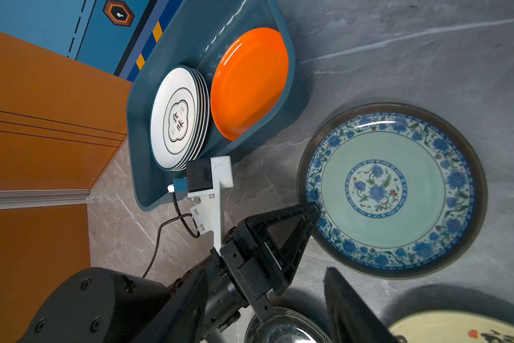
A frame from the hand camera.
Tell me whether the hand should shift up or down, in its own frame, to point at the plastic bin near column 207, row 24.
Up.

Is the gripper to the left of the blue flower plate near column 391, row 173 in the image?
Yep.

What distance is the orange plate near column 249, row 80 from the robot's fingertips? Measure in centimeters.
About 25.8 centimeters.

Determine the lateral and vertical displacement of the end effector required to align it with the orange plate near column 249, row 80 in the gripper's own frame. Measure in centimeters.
Left: 2.0 centimeters and up: 6.5 centimeters.

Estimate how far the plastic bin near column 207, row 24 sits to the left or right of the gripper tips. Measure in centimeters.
Left: 9.1 centimeters.

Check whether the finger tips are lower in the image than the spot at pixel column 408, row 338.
Nope.

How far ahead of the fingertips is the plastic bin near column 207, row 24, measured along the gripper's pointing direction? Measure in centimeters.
About 32.3 centimeters.

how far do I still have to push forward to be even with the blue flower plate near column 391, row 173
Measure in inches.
About 4.1 inches.

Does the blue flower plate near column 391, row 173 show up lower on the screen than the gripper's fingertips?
Nope.

